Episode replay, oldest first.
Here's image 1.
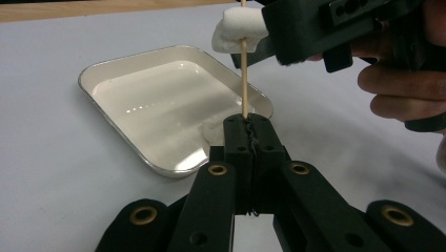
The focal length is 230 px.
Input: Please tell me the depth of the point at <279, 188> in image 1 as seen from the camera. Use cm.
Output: 7.5cm
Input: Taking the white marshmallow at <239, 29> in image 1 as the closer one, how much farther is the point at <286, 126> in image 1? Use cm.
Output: 13.8cm
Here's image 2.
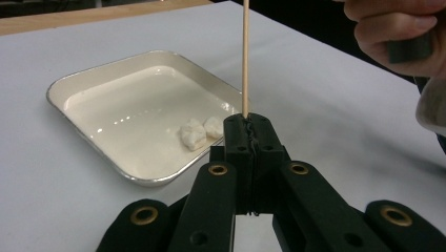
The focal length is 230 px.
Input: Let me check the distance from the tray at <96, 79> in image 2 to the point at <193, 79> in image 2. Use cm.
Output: 10.4cm
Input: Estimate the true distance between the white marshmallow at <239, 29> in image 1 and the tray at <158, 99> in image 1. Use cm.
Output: 13.7cm
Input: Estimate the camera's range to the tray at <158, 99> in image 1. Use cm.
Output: 23.1cm
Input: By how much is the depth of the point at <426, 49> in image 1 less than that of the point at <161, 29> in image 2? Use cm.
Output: 23.5cm
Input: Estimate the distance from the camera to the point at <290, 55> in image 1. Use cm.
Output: 8.6cm
